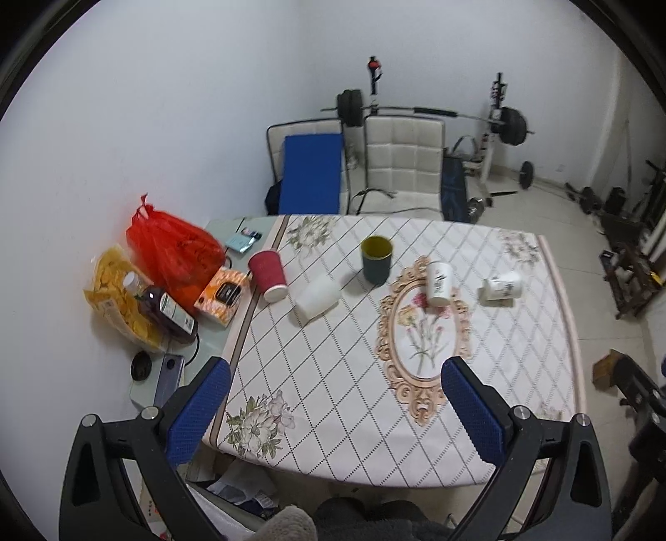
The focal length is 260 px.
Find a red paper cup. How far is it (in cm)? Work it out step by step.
Pixel: (269, 275)
Edge pixels: (260, 251), (277, 301)
Size in the image = √((277 − 260)² + (301 − 251)²) = 53 px
Actual size ≈ 12.9 cm
Distance from the camera = focal length × actual size ÷ size in the image = 260 × 12.9 ÷ 53 = 63.3 cm
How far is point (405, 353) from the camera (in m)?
0.502
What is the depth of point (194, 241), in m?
0.592
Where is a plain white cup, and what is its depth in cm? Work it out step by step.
Pixel: (317, 296)
Edge pixels: (301, 314), (334, 281)
Size in the image = √((334 − 301)² + (314 − 281)²) = 47 px
Actual size ≈ 10.2 cm
Distance from the camera = focal length × actual size ÷ size in the image = 260 × 10.2 ÷ 47 = 56.4 cm
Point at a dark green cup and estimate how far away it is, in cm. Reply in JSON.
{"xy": [376, 260], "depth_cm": 53.5}
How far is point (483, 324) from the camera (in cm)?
50.9
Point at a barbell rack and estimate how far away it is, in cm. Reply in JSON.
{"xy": [495, 125], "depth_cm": 142.7}
